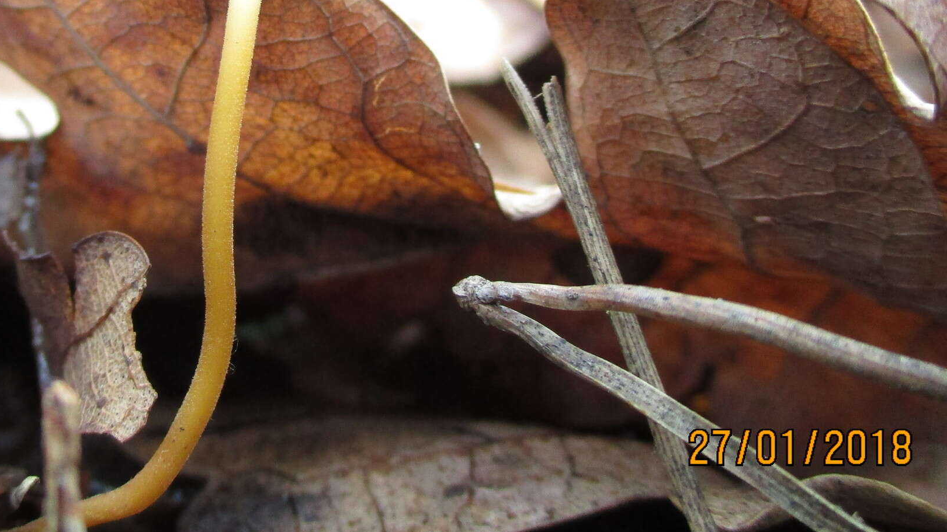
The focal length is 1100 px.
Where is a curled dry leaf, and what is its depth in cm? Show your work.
Location: (389, 490)
Endpoints: (184, 514), (715, 480)
Size in the image = √((715 - 184)² + (514 - 480)²) = 532 px
Physical size ≈ 2.8 cm
Depth = focal length × physical size / size in the image = 1100 × 2.8 / 532 = 5.8 cm
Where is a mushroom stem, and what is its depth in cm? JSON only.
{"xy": [212, 250], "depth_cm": 5.4}
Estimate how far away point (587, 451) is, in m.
0.059
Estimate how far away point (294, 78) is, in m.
0.059
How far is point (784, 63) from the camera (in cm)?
5.2
